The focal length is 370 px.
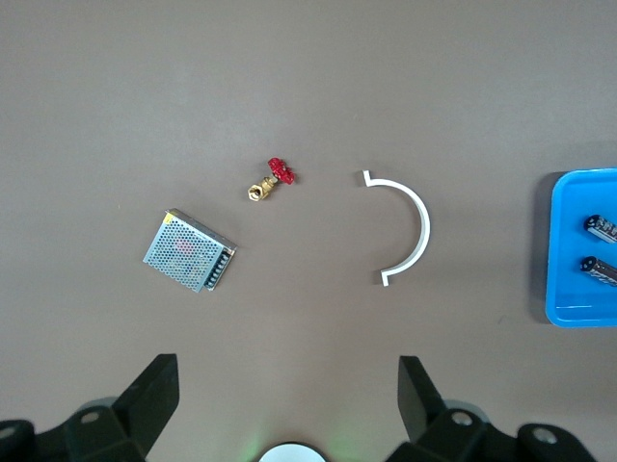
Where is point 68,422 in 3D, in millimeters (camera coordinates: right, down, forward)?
(-67, 52, 102)

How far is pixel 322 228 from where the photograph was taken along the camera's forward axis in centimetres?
64.6

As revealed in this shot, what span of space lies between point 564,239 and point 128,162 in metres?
0.76

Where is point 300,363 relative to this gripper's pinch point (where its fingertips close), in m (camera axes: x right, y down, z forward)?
(-0.011, 0.178, 0.533)

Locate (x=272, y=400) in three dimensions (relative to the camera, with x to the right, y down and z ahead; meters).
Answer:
(-0.075, 0.319, 0.715)

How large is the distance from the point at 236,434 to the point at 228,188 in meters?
0.48

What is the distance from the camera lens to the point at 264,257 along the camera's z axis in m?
0.66

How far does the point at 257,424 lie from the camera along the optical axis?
0.73m

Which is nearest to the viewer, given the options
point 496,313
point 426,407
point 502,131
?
point 426,407

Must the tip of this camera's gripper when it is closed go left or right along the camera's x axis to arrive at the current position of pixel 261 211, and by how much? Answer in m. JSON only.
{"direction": "left", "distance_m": 0.076}

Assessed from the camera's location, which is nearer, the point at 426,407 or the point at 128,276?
the point at 426,407

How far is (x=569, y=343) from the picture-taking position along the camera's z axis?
2.179ft

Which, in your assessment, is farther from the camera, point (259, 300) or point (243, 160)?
point (259, 300)

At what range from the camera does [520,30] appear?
0.57 m

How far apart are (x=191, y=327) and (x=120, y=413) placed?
2.020ft

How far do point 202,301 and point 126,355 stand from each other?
19.2cm

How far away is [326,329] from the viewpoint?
0.68 metres

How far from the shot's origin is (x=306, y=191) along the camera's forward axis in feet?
2.08

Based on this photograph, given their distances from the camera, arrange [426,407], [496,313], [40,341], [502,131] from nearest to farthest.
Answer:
[426,407], [502,131], [496,313], [40,341]

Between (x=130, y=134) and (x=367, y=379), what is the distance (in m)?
0.61

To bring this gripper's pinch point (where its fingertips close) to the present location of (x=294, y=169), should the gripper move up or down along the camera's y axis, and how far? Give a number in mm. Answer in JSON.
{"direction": "up", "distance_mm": 172}

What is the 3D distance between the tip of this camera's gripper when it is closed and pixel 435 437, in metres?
0.08

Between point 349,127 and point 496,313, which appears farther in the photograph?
point 496,313

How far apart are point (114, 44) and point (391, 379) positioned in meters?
0.75

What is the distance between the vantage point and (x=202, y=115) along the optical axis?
61.9 centimetres

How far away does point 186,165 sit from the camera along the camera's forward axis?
0.64 metres

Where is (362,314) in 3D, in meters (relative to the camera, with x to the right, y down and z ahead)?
(0.091, 0.143, 0.672)
